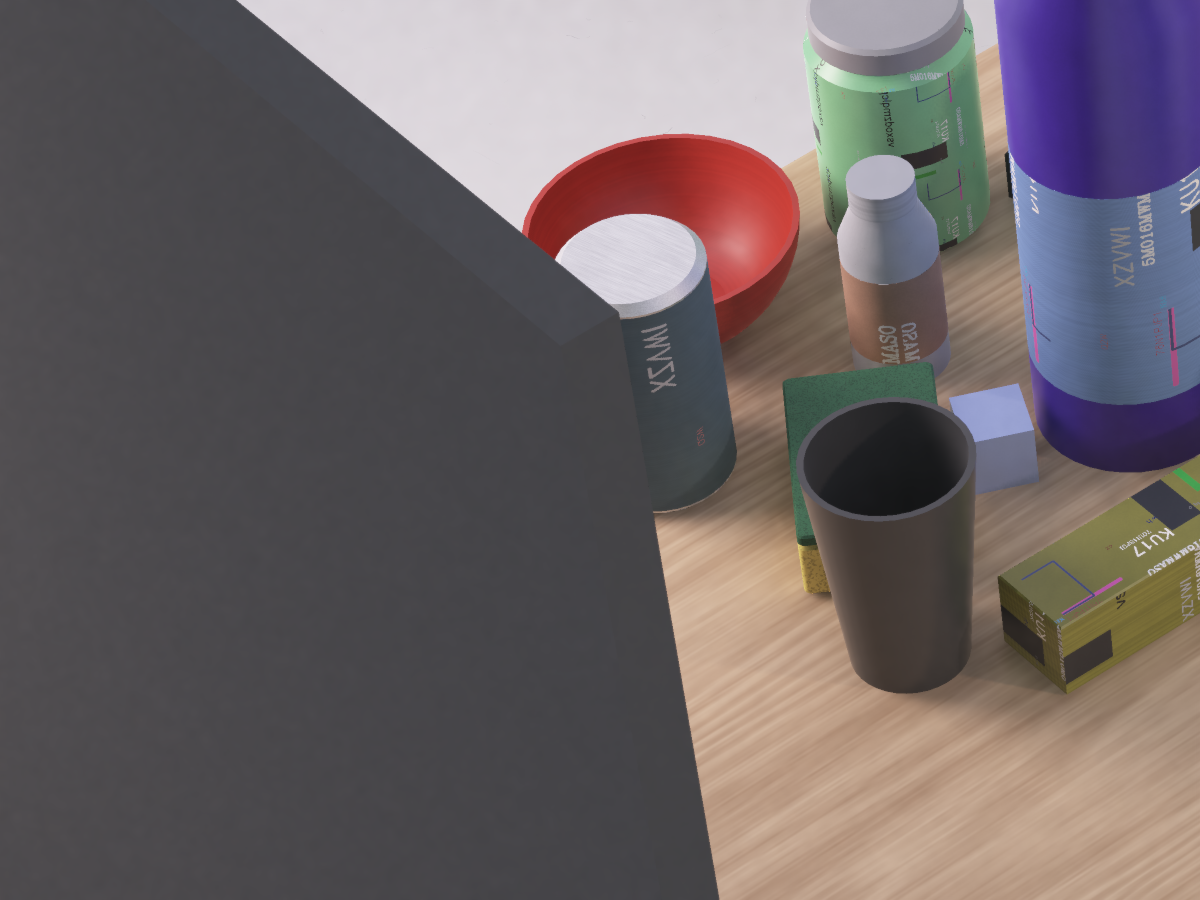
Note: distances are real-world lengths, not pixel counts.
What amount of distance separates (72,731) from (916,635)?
0.35m

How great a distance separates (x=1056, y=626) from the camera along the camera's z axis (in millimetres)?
2064

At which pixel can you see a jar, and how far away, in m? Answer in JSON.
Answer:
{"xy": [899, 103], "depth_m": 2.231}

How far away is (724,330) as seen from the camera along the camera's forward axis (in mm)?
2234

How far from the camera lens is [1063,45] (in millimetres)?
2026

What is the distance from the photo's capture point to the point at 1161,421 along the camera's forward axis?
2.16 metres

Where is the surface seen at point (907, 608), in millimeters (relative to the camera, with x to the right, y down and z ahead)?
(125, 65, 2059)

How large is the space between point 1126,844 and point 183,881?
1.235 ft

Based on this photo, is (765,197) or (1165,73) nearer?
(1165,73)

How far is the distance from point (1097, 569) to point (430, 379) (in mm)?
651

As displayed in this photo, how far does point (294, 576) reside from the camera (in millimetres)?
1689

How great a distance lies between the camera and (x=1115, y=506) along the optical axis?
210.9cm

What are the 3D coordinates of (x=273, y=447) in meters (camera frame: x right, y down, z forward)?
(-0.106, -0.001, 1.641)

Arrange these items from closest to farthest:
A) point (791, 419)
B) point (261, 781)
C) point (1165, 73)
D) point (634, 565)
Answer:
point (634, 565), point (261, 781), point (1165, 73), point (791, 419)

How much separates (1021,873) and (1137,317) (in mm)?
252

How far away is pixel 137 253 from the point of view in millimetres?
1659

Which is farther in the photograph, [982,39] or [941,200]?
[982,39]

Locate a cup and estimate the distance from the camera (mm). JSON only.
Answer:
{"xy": [896, 536], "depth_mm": 2025}

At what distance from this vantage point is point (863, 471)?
82.21 inches
